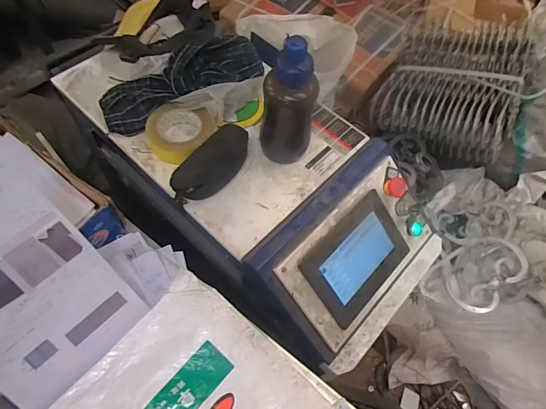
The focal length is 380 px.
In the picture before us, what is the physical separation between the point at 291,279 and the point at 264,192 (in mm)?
164

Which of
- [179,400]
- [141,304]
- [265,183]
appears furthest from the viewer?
[265,183]

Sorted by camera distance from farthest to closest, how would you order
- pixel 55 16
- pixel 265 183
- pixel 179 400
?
pixel 55 16 > pixel 265 183 > pixel 179 400

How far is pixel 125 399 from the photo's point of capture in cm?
53.7

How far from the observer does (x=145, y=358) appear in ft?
1.819

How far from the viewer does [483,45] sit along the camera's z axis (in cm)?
101.5

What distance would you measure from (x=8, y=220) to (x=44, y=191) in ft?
0.246

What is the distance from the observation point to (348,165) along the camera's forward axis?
0.686m

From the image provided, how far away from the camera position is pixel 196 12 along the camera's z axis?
80.7cm

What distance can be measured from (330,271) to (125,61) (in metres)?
0.578

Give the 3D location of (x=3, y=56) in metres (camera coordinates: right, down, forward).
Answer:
(-1.072, -0.592, 1.509)

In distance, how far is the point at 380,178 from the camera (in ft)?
2.270

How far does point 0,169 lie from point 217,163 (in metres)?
0.364

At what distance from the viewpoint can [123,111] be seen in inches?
27.04

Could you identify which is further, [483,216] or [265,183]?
[483,216]

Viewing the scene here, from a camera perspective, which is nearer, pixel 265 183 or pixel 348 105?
pixel 265 183

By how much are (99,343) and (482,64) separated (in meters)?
1.104

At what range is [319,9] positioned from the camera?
137.9 cm

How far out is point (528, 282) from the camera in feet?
3.119

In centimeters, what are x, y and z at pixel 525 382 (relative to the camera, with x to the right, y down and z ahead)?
(65.8, 46.5, 99.0)

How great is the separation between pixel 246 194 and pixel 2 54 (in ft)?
4.741

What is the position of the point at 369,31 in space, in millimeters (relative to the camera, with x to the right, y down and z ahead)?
(344, -618, 1348)

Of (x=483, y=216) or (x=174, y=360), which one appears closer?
(x=174, y=360)
